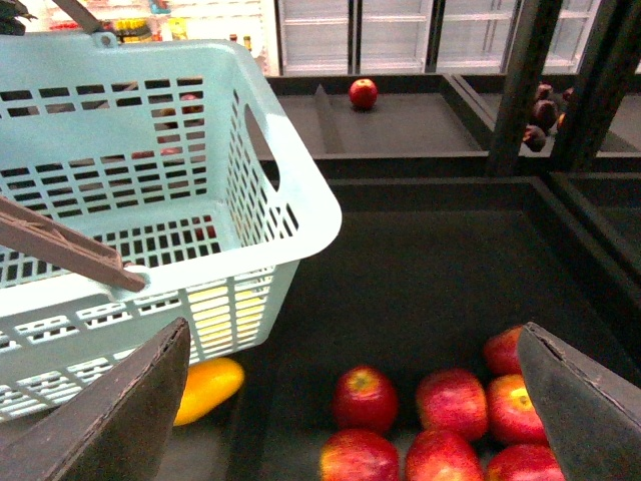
Q: Which direction and how far sideways to align the fingertips with the red apples at (450,401)? Answer in a sentence.
A: Measured left/right from the fingertips, the red apples at (450,401) sits 12.8 cm to the right.
Q: In the approach direction, what's the distance between the fingertips and the red apples at (450,401)? Answer in a sentence.
A: In the pointing direction, the distance still to close between the jaws and the red apples at (450,401) is 20.6 cm.
